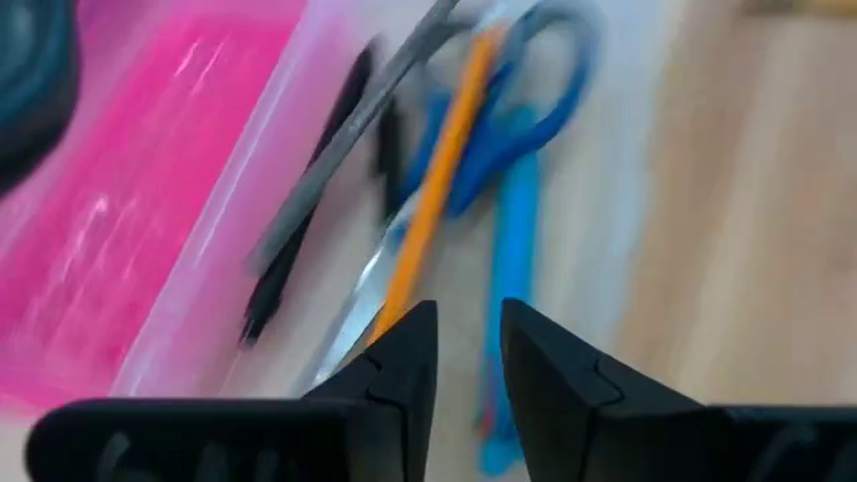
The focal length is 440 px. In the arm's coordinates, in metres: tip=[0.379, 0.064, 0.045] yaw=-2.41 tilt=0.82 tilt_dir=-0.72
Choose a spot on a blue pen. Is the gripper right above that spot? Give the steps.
Blue pen: pixel (510, 280)
Going straight down, the gripper lands at: (478, 356)
Offset right in the image ~ 0.013 m
Offset up in the image ~ 0.022 m
Image right, in the arm's axes = (cos(yaw), sin(yaw)) = (cos(-2.41), sin(-2.41)) = (-0.744, -0.668)
Image up, in the arm's axes = (-sin(yaw), cos(yaw)) = (0.668, -0.744)
Move = offset right * image right + offset up * image up = 0.013 * (-0.744, -0.668) + 0.022 * (0.668, -0.744) = (0.005, -0.025) m
Target = tip + move = (0.379, 0.064) + (0.005, -0.025) = (0.384, 0.039) m
Distance to move = sqrt(0.005**2 + (-0.025)**2) = 0.025 m
Lined up (within 0.02 m)? 0.025 >= 0.02, so no
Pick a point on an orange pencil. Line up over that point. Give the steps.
Orange pencil: pixel (435, 201)
Going straight down, the gripper lands at: (478, 356)
Offset right in the image ~ -0.010 m
Offset up in the image ~ 0.048 m
Image right, in the arm's axes = (cos(yaw), sin(yaw)) = (cos(-2.41), sin(-2.41)) = (-0.744, -0.668)
Image up, in the arm's axes = (-sin(yaw), cos(yaw)) = (0.668, -0.744)
Move = offset right * image right + offset up * image up = -0.010 * (-0.744, -0.668) + 0.048 * (0.668, -0.744) = (0.040, -0.029) m
Target = tip + move = (0.379, 0.064) + (0.040, -0.029) = (0.419, 0.035) m
Distance to move = sqrt(0.040**2 + (-0.029)**2) = 0.049 m
Lined up before the move (within 0.02 m)? 0.049 >= 0.02, so no
